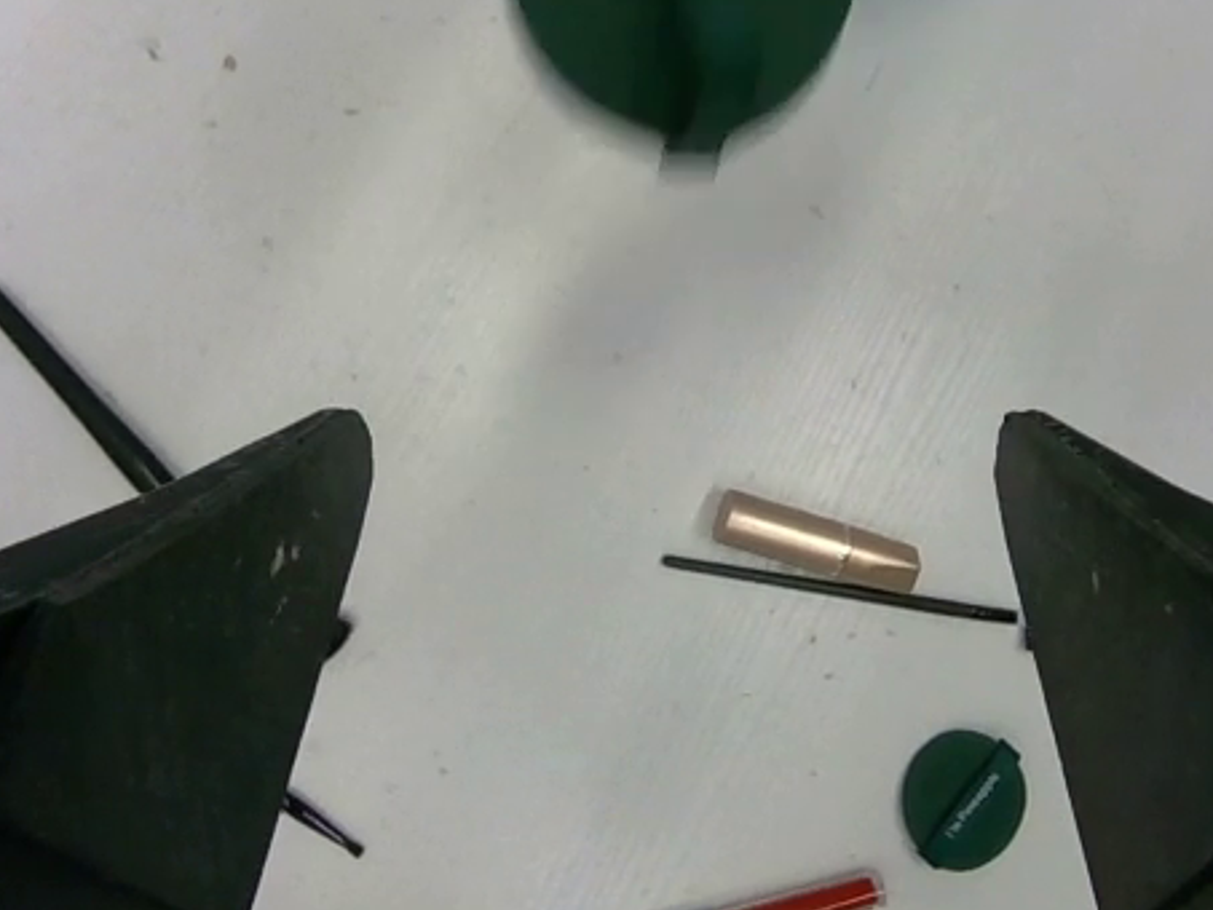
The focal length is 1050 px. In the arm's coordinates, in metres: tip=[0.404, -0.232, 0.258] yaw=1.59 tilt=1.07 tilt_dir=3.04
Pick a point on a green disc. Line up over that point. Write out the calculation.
Green disc: pixel (965, 788)
Going straight down, the gripper lands at: (567, 475)
Error right in the picture ≈ 0.154 m
Error up in the picture ≈ -0.121 m
Picture right, in the arm's axes = (cos(yaw), sin(yaw)) = (cos(1.59), sin(1.59)) = (-0.019, 1.000)
Picture up, in the arm's axes = (-sin(yaw), cos(yaw)) = (-1.000, -0.019)
Move = error right × picture right + error up × picture up = 0.154 × (-0.019, 1.000) + (-0.121) × (-1.000, -0.019) = (0.118, 0.156) m
Goal = tip + move = (0.404, -0.232) + (0.118, 0.156) = (0.522, -0.076) m
Length of the move = √(0.118² + 0.156²) = 0.196 m
Lined up before moving (within 0.02 m)? 0.196 ≥ 0.02, so no
